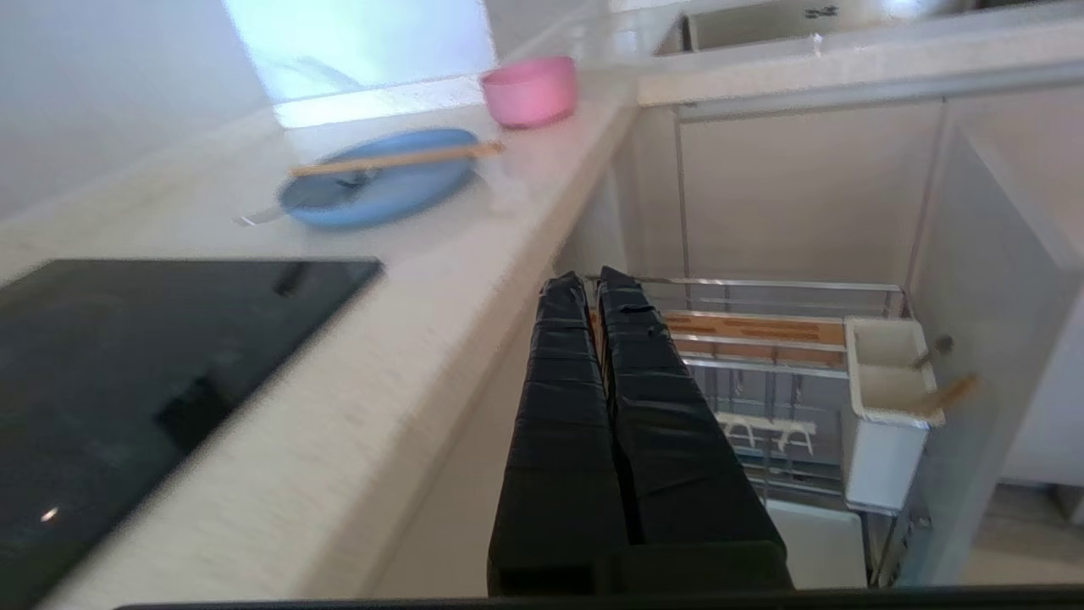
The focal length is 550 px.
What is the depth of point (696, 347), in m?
0.720
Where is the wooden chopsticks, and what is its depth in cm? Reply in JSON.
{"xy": [397, 159], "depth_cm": 53.7}
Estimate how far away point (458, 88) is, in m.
0.797
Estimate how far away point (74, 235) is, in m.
0.647
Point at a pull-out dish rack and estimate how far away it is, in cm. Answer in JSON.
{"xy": [761, 287], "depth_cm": 87.3}
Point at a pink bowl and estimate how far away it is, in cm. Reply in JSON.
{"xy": [530, 89], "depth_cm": 61.3}
